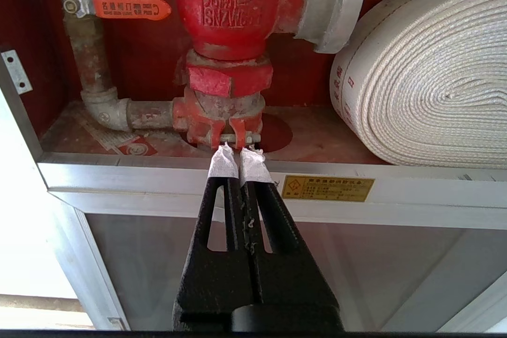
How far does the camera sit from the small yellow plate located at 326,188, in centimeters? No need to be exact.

32 centimeters

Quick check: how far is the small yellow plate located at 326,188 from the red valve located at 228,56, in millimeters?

168 millimeters

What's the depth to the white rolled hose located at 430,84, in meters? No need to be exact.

0.29 meters

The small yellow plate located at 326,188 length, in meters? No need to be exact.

0.09 meters

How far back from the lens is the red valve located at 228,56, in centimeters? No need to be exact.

29 centimeters

